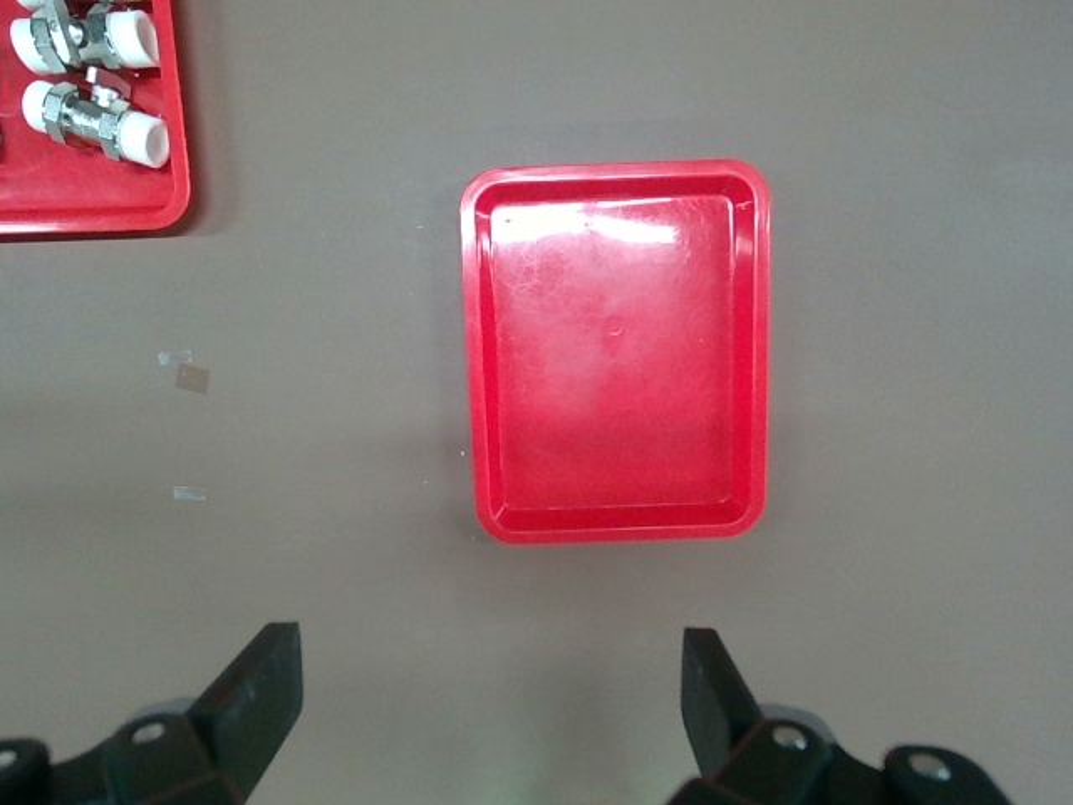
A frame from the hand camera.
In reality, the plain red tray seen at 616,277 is 0.265 m wide.
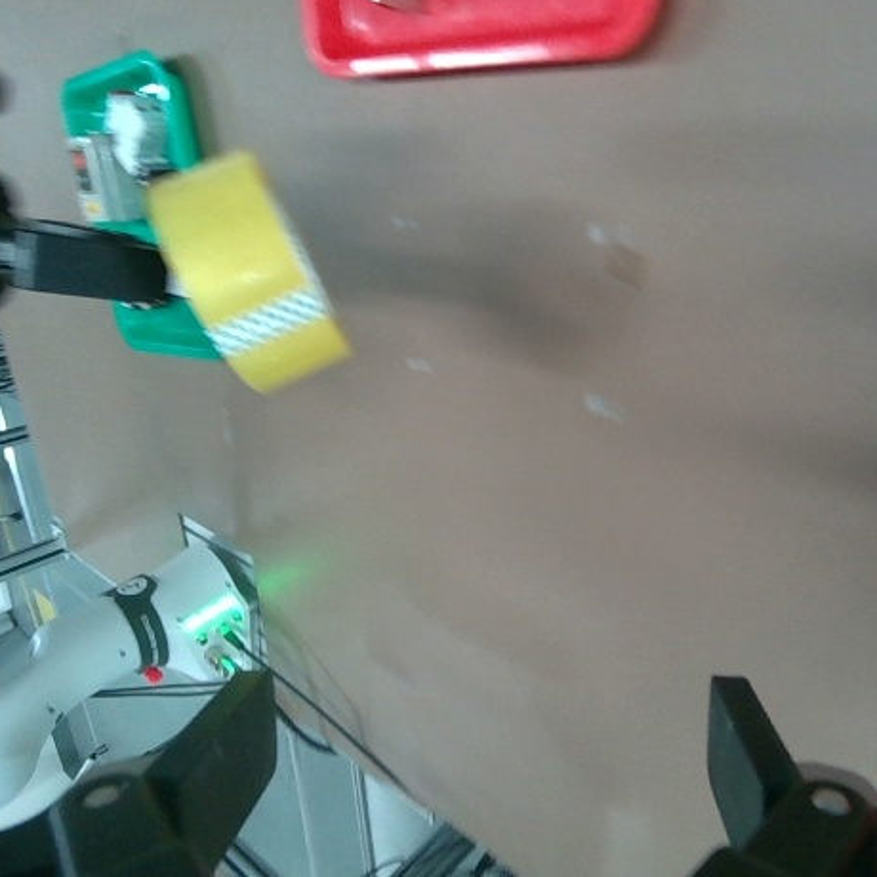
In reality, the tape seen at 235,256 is 0.048 m wide.
